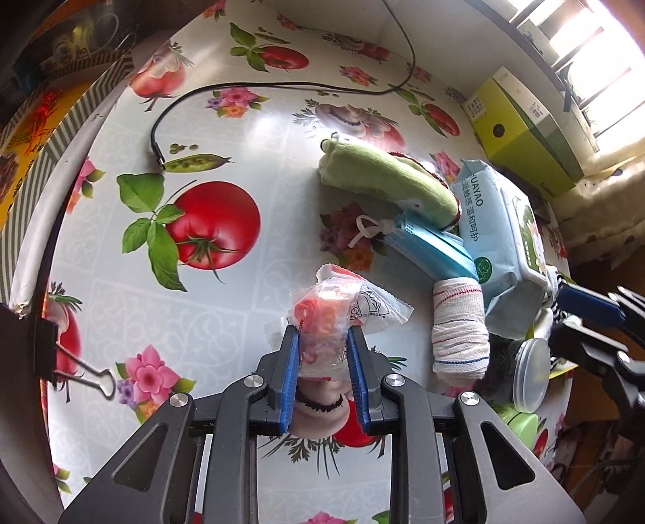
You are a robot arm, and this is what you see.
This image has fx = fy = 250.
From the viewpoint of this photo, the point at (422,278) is 19.7 centimeters away.
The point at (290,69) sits 22.5 centimeters from the camera.
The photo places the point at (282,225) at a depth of 17.2 centimeters.
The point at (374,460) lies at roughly 14.6 centimeters from the camera.
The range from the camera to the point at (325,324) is 11.4 centimeters.
